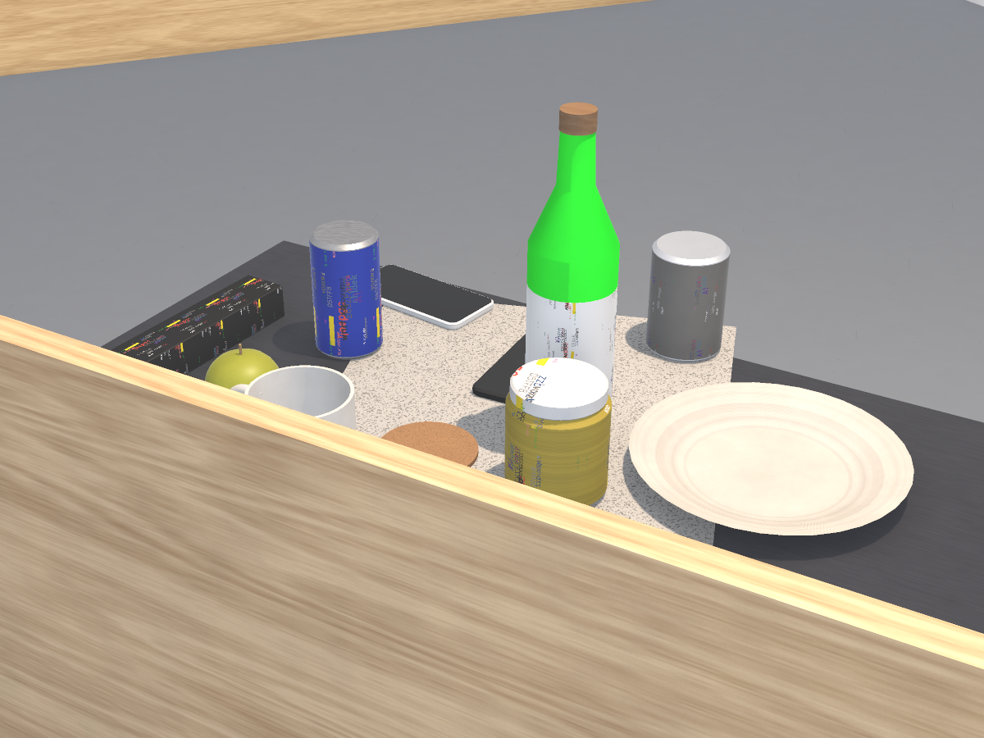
Input: Estimate the camera's range to the can near (687, 296). Answer in metres.
Output: about 1.31 m
Input: The plate near (771, 458) nearer to the lens than the phone near (430, 298)? (Y/N)
Output: Y
Input: Looking at this photo, would you say the bottle near (573, 257) is nearer to the camera than the point at (703, 261)? (Y/N)
Output: Y
Input: Camera-to-point at (677, 361) range? Answer in metres.
Output: about 1.35 m
Input: what is distance of the point at (827, 495) to the camera
Answer in metres.
Output: about 1.15 m
Input: If I'm looking through this camera, how far away is the point at (847, 422)? Answer in metres.
Output: about 1.23 m
Input: Can you measure the plate near (771, 458) to the point at (575, 353)? Answer in metres.
Output: about 0.20 m
